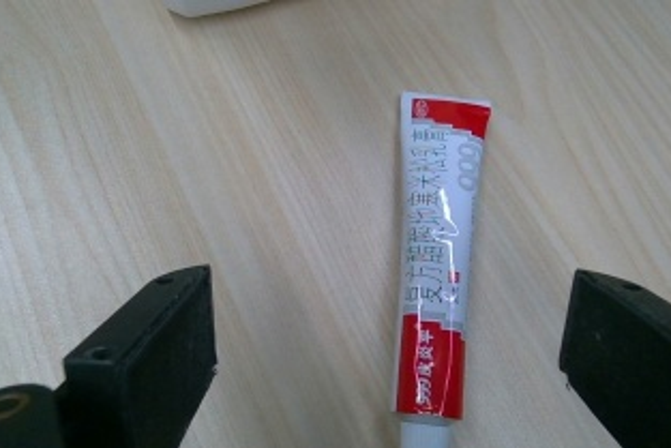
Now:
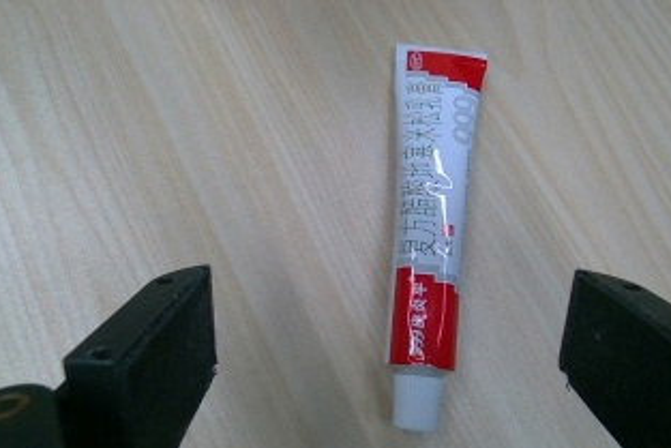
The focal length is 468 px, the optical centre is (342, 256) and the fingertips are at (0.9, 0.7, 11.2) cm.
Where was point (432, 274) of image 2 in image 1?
[438, 321]
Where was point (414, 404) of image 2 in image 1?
out of view
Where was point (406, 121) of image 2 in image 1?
[411, 168]
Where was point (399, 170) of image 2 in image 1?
[405, 217]
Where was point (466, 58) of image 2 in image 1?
[469, 106]
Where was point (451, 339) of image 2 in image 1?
[458, 388]
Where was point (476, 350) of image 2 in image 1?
[483, 395]
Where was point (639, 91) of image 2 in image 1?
[640, 136]
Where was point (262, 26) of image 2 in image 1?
[271, 75]
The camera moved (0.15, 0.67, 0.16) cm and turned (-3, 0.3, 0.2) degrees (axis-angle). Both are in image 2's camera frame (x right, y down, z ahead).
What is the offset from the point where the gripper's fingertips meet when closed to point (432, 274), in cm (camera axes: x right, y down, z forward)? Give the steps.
In image 1: (438, 321)
Lens distortion: small
Without the rotation = (438, 321) rotated by (3, -0.3, -0.2) degrees = (435, 296)
Shift in y = 296 − 274 = 22 px
Pixels from centre = 296 − 256 = 40 px
Depth = (focal length × move down − pixels from centre × move ahead) ÷ shift = (468 × 0.67 − 40 × 0.16) ÷ 22 = (313.56 − 6.4) ÷ 22 = 307.16 ÷ 22 = 14.0 cm
Right of the camera = (x − centre x) × depth ÷ focal length = (432 − 342) × 14.0 ÷ 468 = 2.7 cm
Down from the camera = (y − centre y) × depth ÷ focal length = (274 − 256) × 14.0 ÷ 468 = 0.5 cm
From the fingertips = (right, down, depth) − fingertips = (2.7, 0.5, 14.0) − (0.9, 0.7, 11.2) = (1.8, -0.2, 2.8) cm
Between the fingers? no
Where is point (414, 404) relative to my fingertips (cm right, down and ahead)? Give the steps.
In image 1: out of view, so can't triangulate
Depth ≈ 13.6 cm
Right of the camera = (x − centre x) × depth ÷ focal length = (414 − 342) × 13.6 ÷ 468 = 2.1 cm
Down from the camera = (y − centre y) × depth ÷ focal length = (404 − 256) × 13.6 ÷ 468 = 4.3 cm
From the fingertips = (right, down, depth) − fingertips = (2.1, 4.3, 13.6) − (0.9, 0.7, 11.2) = (1.2, 3.6, 2.4) cm
Between the fingers? no
